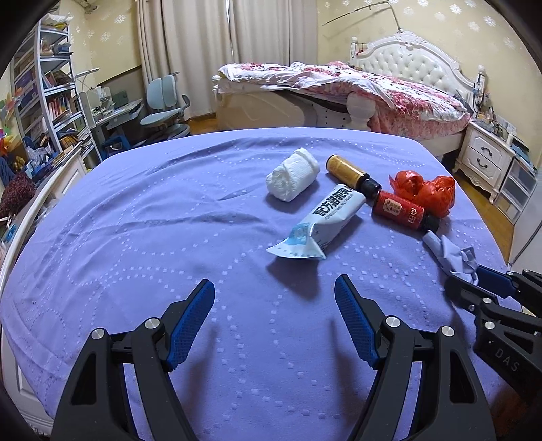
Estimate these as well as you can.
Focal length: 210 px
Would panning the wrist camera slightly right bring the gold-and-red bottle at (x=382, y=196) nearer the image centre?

yes

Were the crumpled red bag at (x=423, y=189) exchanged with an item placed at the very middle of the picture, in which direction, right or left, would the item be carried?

right

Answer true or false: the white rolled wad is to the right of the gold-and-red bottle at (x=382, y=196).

false

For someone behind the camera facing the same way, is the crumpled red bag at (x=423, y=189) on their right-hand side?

yes

